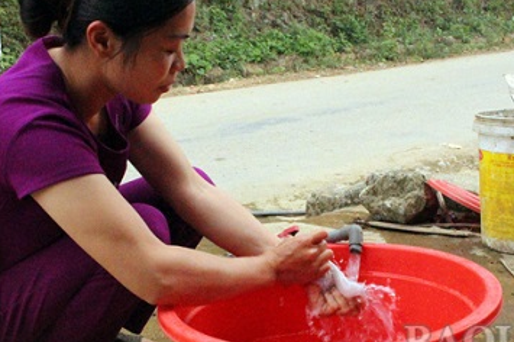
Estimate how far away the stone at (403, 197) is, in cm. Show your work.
Opposite edges: (359, 197), (435, 197)
Physical size ≈ 33.0 cm
Size in the image = 435 − 359 = 76 px
Focal length ≈ 810 px
Depth = focal length × physical size ÷ size in the image = 810 × 33.0 ÷ 76 = 351.7 cm
